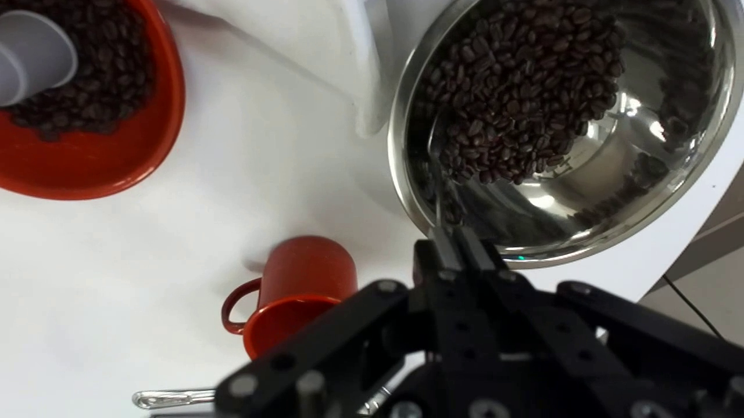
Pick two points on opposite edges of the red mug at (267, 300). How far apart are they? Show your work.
Real size: about 11.1 cm
Edge pixels: (226, 329), (344, 249)
Apparent size = sqrt((344 - 226)^2 + (329 - 249)^2) = 143 px
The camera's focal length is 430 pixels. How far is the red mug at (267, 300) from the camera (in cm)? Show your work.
Distance = focal length * real size / apparent size = 430 * 11.1 / 143 = 33.4 cm
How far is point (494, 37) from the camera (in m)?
0.27
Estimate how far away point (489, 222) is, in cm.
29.3
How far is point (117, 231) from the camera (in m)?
0.34
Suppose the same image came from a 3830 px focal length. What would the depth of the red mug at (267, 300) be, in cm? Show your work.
Distance = focal length * real size / apparent size = 3830 * 11.1 / 143 = 297.3 cm
